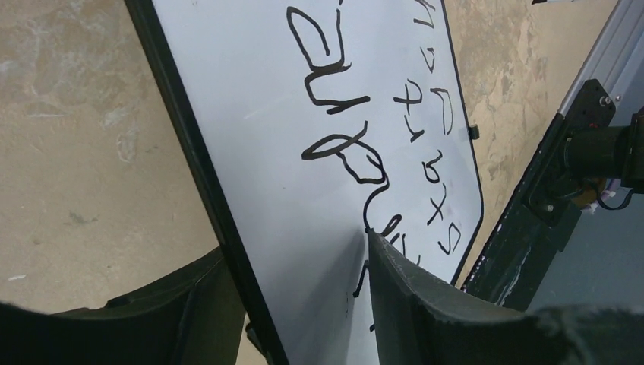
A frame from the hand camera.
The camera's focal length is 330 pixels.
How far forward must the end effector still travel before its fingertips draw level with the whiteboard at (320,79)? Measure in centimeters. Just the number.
3.5

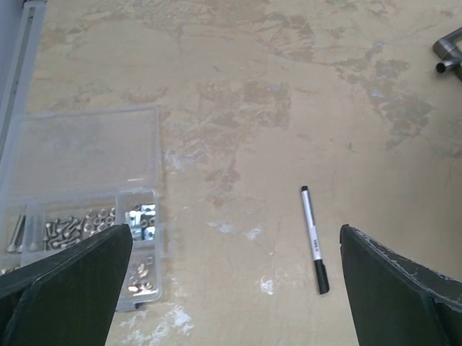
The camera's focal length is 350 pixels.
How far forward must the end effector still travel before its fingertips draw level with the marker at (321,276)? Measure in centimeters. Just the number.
11.6

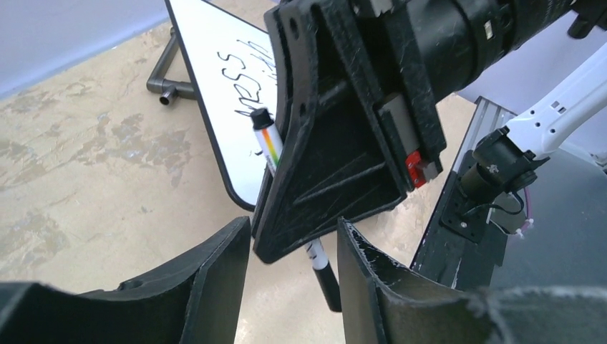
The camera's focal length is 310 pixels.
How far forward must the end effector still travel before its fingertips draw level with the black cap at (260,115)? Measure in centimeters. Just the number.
3.3

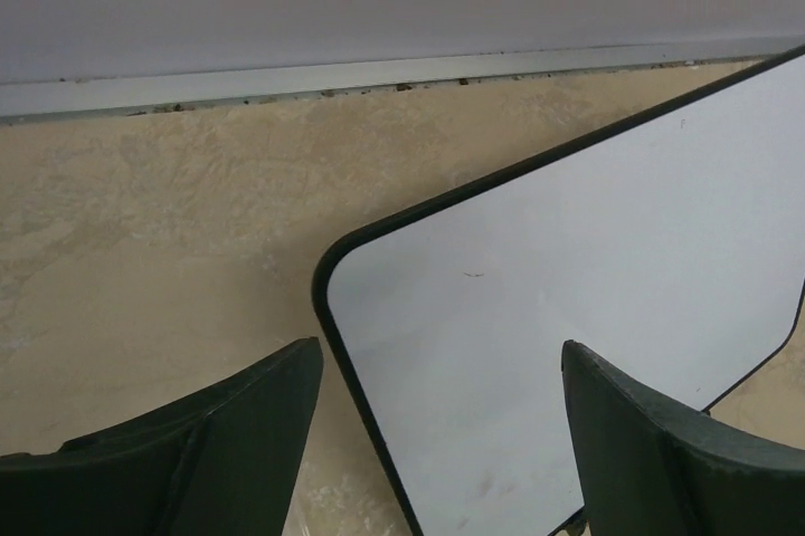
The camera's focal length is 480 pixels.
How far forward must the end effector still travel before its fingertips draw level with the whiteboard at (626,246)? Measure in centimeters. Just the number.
11.7

